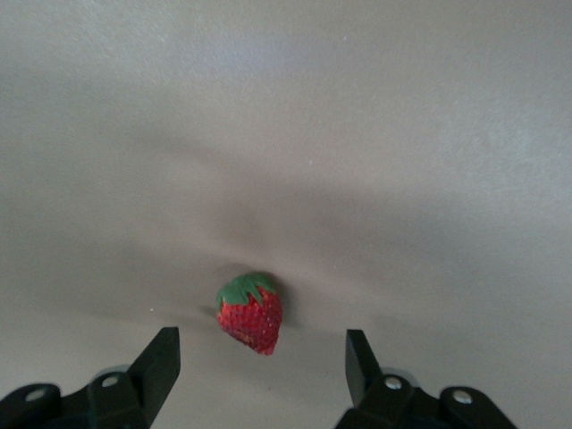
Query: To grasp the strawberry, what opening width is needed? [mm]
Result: 31 mm
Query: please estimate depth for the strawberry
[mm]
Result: 158 mm
